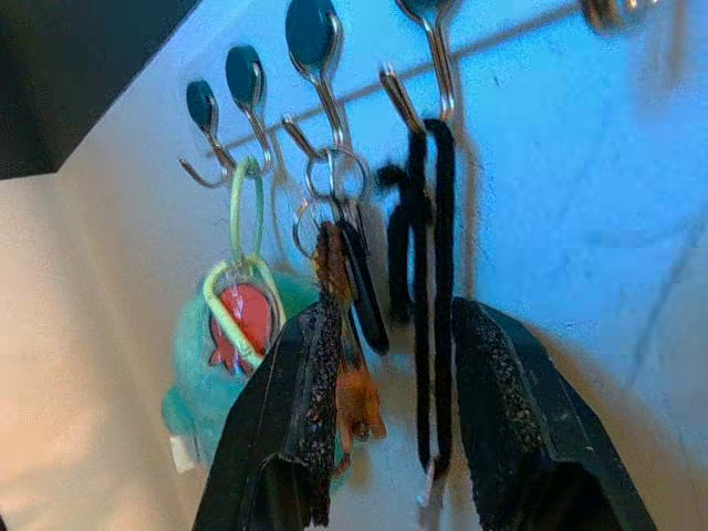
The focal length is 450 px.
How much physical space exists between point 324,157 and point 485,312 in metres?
0.065

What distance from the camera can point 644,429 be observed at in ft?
0.285

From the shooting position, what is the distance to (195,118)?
7.00 inches

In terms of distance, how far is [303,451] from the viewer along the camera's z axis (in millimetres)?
70

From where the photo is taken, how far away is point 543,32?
7.8cm

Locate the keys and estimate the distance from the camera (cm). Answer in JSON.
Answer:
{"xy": [337, 288], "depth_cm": 11.7}

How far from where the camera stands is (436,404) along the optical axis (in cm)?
12.7

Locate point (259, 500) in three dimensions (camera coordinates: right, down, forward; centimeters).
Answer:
(-1.4, 3.5, 6.4)

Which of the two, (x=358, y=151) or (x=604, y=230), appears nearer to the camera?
(x=604, y=230)

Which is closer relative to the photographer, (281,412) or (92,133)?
(281,412)

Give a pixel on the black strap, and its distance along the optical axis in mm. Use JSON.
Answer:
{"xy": [440, 277], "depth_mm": 111}

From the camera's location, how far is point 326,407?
0.080 m

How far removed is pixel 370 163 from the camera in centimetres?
11.8

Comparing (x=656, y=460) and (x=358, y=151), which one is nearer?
(x=656, y=460)

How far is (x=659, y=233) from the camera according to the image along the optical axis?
75mm

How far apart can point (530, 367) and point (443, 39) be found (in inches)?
2.62

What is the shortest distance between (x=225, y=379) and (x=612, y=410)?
0.325 ft

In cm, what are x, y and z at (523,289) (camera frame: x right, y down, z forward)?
(3.7, 0.6, 9.8)

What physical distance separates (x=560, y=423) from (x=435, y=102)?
2.67 inches
